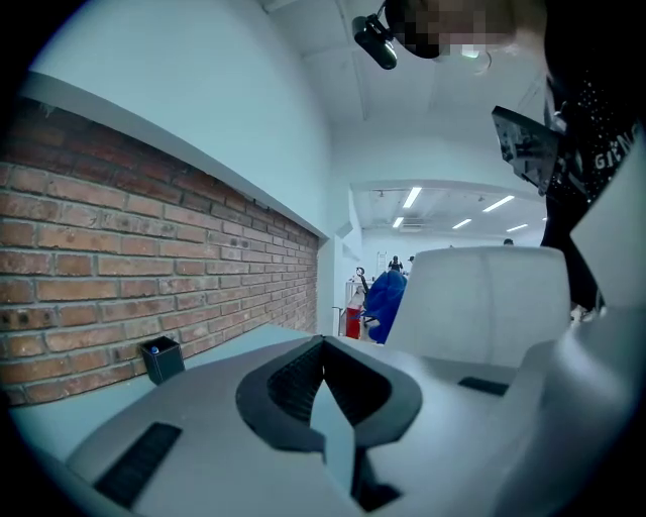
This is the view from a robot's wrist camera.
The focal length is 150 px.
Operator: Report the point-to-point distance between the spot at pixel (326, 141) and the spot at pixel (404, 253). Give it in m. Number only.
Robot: 5.03
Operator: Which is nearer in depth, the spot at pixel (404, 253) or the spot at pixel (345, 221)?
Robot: spot at pixel (345, 221)
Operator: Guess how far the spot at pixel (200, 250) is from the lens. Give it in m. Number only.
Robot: 0.48
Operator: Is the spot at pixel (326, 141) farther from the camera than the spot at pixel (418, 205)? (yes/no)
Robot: no
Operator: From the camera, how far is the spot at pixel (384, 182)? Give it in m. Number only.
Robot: 1.69
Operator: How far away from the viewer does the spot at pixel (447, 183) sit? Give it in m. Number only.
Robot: 1.47
